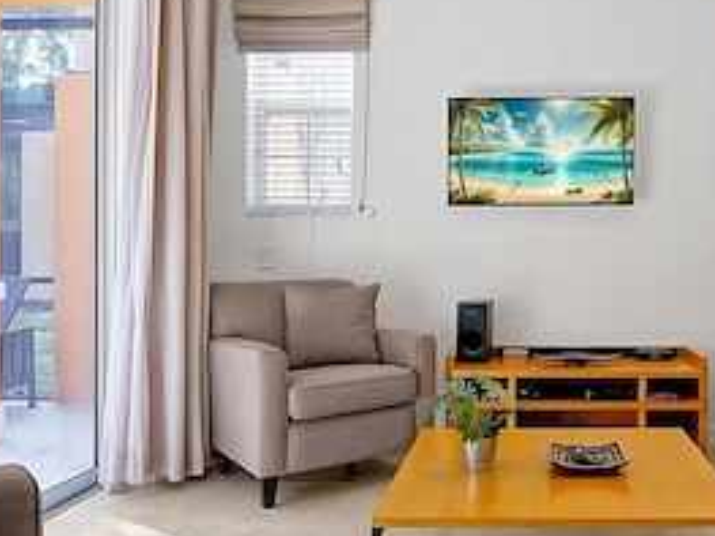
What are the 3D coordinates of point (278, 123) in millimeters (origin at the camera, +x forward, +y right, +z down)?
(4701, -378, -747)

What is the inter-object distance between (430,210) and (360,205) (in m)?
0.37

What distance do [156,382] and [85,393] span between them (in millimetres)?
357

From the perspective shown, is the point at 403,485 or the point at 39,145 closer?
the point at 403,485

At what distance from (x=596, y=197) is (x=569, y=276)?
43 centimetres

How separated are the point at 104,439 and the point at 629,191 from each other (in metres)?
2.70

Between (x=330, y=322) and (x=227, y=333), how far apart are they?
0.46m

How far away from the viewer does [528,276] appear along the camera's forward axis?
4.45 m

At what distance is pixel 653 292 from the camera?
432 cm

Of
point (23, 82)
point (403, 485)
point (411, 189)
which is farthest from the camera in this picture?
point (411, 189)

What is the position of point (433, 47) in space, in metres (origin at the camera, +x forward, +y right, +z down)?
(4.53, 0.41, -1.14)

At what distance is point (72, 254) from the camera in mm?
4056

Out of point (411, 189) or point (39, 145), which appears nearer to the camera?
point (39, 145)

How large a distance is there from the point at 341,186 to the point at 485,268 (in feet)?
2.82

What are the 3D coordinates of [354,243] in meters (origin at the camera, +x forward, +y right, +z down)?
(4.61, 0.01, -0.13)

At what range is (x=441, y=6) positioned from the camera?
4505 mm

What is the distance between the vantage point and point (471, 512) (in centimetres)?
221

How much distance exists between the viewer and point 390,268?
4577 mm

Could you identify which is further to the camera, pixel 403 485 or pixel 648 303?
pixel 648 303

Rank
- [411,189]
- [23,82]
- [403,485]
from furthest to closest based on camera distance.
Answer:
[411,189]
[23,82]
[403,485]

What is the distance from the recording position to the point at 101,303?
13.8 ft

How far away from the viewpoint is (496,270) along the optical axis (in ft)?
14.7

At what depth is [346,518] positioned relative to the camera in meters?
3.40
